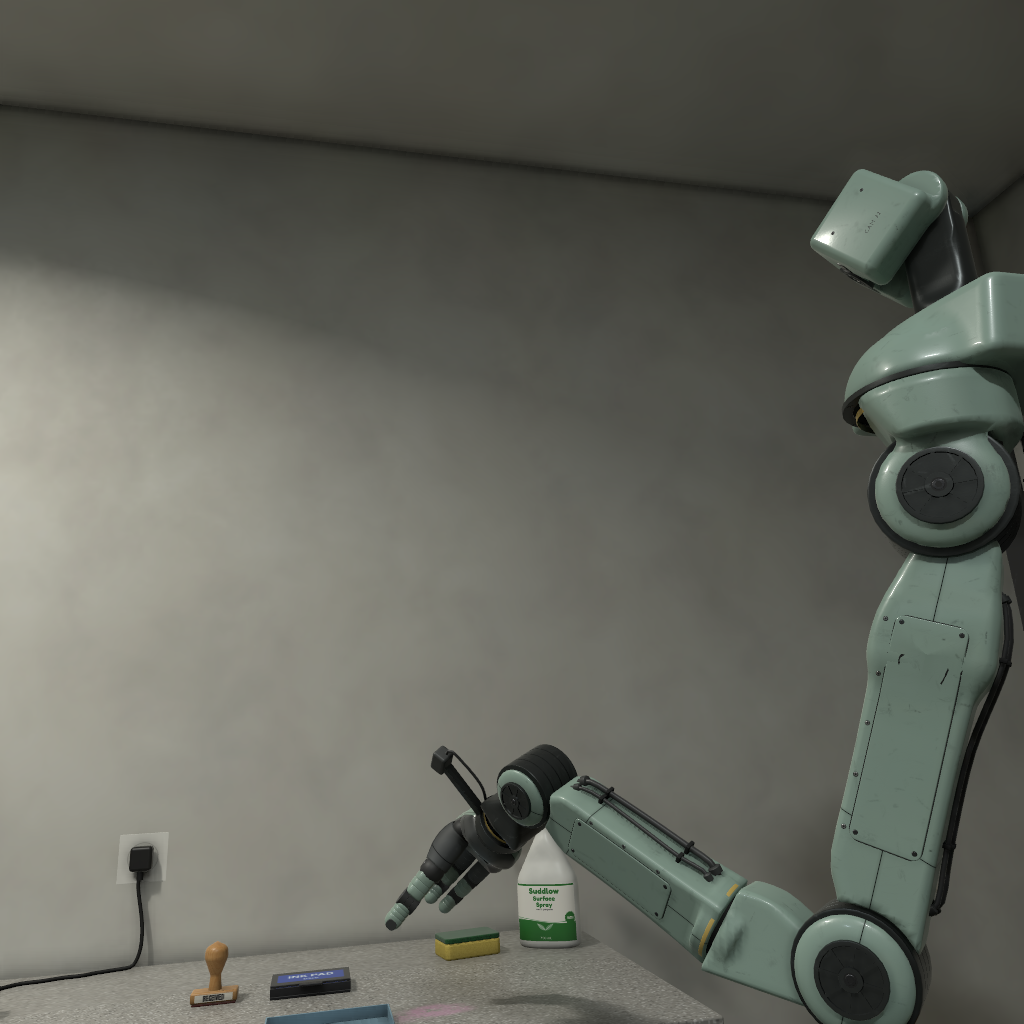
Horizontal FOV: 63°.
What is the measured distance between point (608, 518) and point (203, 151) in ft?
4.026

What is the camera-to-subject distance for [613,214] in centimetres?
207.1

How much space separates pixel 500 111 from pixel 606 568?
105.8cm

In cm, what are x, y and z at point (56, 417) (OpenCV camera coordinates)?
(-89.3, -18.5, 162.7)

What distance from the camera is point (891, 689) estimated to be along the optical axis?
0.708 meters

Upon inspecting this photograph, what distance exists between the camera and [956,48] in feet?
5.801

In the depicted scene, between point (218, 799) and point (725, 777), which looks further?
point (725, 777)

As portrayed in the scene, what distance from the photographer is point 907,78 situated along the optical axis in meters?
1.842

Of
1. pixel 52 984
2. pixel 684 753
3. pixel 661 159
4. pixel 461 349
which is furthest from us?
pixel 661 159

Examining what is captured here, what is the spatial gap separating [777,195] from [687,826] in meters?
1.610

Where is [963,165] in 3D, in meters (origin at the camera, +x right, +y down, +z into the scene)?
(1.160, -0.890, 2.132)

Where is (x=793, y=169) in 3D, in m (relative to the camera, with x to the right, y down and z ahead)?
(0.718, -0.873, 2.116)

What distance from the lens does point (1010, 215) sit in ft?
7.270

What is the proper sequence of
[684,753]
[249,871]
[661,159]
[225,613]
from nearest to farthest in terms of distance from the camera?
[249,871]
[225,613]
[684,753]
[661,159]

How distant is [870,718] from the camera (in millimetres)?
714

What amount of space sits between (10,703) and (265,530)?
20.92 inches

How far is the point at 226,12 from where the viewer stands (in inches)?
63.03

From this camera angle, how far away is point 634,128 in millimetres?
1950

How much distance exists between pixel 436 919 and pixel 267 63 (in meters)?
1.729

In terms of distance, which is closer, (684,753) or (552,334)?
(684,753)

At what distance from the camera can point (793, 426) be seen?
79.02 inches

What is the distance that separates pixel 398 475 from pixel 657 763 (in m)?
0.800
